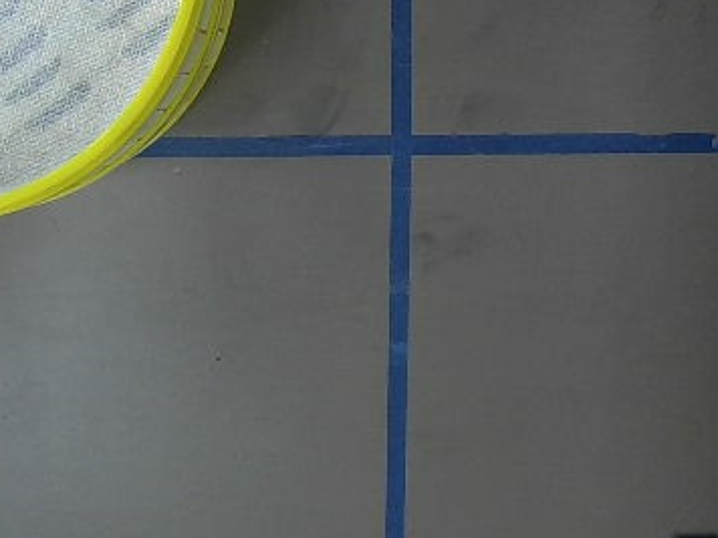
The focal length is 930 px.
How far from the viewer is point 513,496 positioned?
0.50 metres

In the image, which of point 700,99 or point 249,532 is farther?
point 249,532

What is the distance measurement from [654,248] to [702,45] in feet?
0.33

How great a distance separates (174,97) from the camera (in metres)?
0.36

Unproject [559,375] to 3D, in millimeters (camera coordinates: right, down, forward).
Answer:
(101, 54, 483)

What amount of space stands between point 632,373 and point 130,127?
0.950ft

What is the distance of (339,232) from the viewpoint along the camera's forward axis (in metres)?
0.46

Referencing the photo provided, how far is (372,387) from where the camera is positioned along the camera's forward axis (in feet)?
1.58

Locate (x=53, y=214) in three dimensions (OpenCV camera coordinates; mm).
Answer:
(-151, -27, 455)

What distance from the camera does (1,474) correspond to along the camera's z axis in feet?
1.58

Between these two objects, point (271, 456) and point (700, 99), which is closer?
point (700, 99)

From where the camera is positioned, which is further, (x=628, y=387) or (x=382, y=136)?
(x=628, y=387)

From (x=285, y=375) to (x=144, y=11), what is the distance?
0.20 meters

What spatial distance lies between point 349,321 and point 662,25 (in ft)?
0.69

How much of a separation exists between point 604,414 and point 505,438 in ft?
0.17

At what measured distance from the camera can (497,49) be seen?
1.462ft

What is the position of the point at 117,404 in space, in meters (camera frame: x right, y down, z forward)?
(-0.123, 0.069, 0.477)

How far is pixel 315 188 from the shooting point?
17.99 inches

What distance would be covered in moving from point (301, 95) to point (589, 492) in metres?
0.25

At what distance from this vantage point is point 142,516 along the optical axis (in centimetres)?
49.1

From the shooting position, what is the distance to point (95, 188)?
17.82 inches
